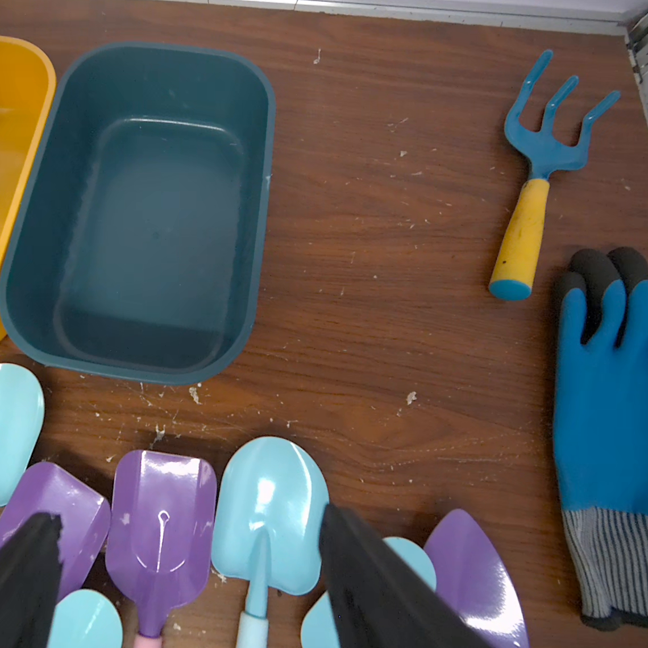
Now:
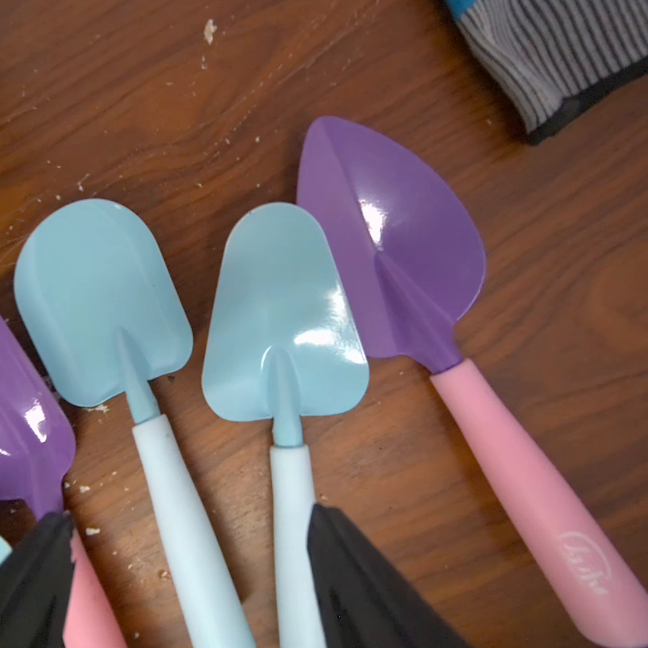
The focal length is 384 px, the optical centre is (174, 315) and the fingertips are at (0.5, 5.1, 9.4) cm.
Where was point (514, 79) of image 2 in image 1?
[586, 575]
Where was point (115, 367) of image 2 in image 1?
[248, 557]
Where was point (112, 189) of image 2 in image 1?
[307, 440]
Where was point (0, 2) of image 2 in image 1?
[298, 291]
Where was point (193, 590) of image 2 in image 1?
out of view
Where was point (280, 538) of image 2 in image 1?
out of view
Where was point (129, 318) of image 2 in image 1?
[279, 534]
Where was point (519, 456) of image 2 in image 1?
out of view
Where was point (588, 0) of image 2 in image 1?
[645, 561]
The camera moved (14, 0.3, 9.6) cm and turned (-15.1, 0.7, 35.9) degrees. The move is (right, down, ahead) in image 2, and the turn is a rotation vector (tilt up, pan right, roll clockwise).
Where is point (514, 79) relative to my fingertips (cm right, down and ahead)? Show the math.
Match in image 1: (586, 575)
Lens distortion: small, but non-square pixels can throw off triangulation
Estimated depth ≈ 17.0 cm
Right of the camera ≈ 15.1 cm
Down from the camera ≈ -9.8 cm
Offset = (right, down, depth) - fingertips = (15.1, -9.8, 17.0) - (0.5, 5.1, 9.4) = (14.6, -14.9, 7.6) cm
Between the fingers? no
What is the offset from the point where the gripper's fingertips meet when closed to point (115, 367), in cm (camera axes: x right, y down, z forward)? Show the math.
Match in image 1: (248, 557)
Lens distortion: small
With the camera's turn undone = (248, 557) rotated by (15.1, -0.7, -35.9) degrees = (323, 363)
Parallax in x = 323 - 115 = 208 px
Pixels from centre = 323 - 174 = 149 px
Depth = (focal length * move right - pixels from centre * move ahead) / parallax = (384 * 14 - 149 * 9.6) / 208 = (5376 - 1430.4) / 208 = 3945.6 / 208 = 19.0 cm
Right of the camera ≈ -2.9 cm
Down from the camera ≈ 2.4 cm
Offset = (right, down, depth) - fingertips = (-2.9, 2.4, 19.0) - (0.5, 5.1, 9.4) = (-3.4, -2.7, 9.6) cm
Between the fingers? no
